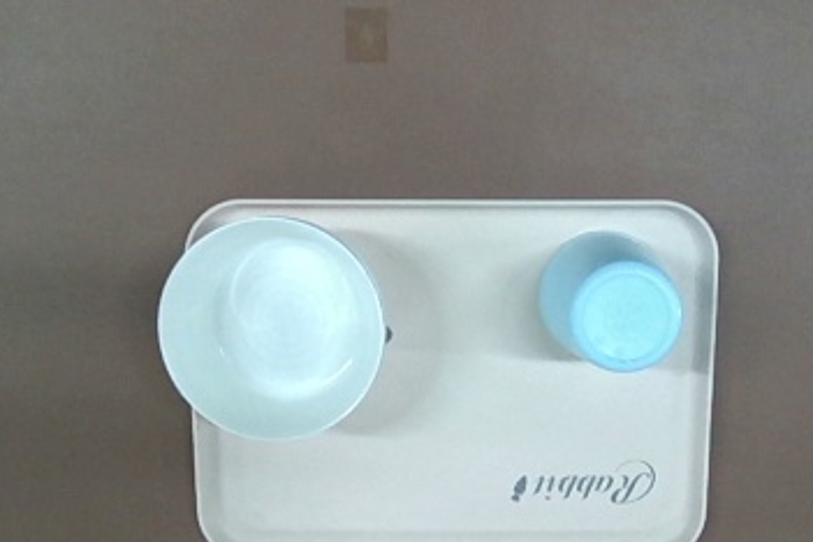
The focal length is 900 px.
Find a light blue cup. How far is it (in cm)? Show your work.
Position in the image: (612, 304)
Endpoints: (566, 348), (654, 260)
Apparent span = sqrt((654 - 566)^2 + (348 - 260)^2) = 124 px
Physical span ≈ 6.3 cm
Depth = focal length * physical span / apparent span = 900 * 6.3 / 124 = 45.7 cm
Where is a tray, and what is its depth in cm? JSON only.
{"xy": [492, 448], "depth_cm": 54.3}
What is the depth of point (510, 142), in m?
0.514
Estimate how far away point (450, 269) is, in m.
0.526
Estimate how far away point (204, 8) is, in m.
0.502
